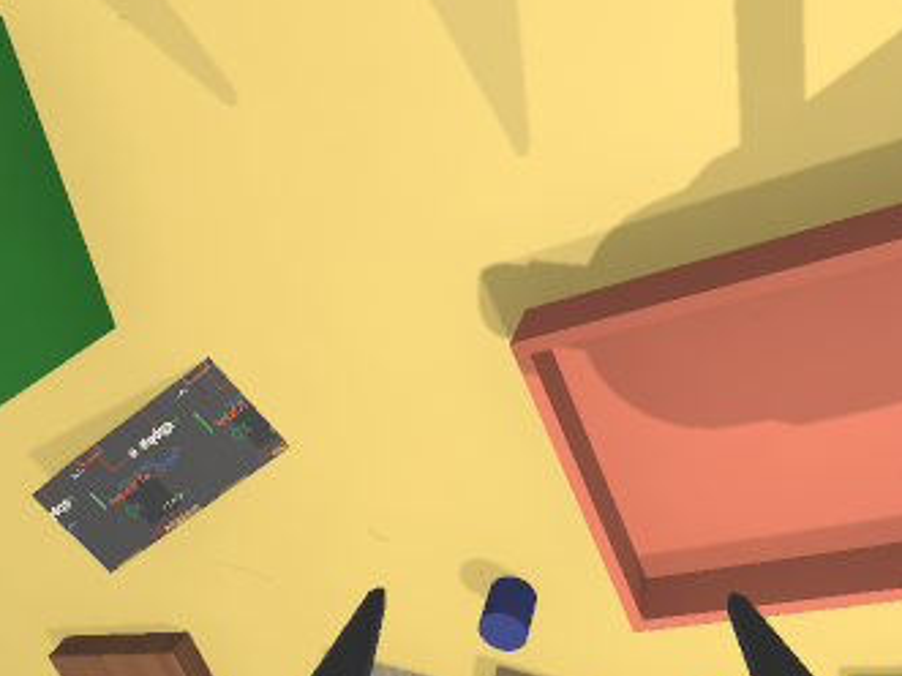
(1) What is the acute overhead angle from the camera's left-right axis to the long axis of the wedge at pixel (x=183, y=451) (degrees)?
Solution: 40
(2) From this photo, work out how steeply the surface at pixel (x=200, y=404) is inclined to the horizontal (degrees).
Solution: 9
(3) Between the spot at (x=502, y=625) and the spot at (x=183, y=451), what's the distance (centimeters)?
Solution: 13.2
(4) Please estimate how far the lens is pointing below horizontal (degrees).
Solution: 58
